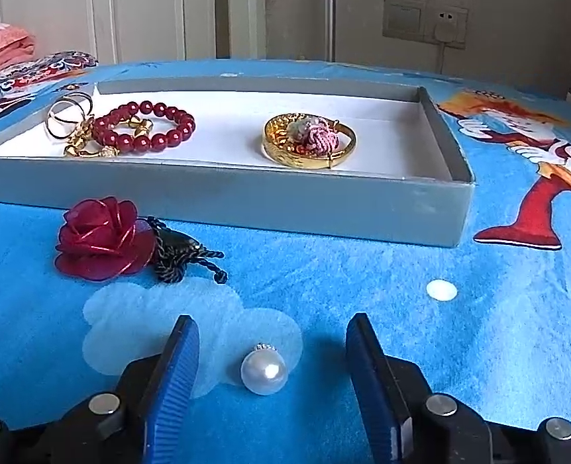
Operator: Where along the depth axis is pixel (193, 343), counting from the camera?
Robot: 4.6 inches
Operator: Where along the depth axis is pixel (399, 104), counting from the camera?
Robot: 11.9 inches
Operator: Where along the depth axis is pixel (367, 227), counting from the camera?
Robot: 6.9 inches
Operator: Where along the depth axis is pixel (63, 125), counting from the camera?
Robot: 11.4 inches
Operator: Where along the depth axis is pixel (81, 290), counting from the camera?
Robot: 6.0 inches
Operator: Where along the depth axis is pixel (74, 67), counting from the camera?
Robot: 29.4 inches
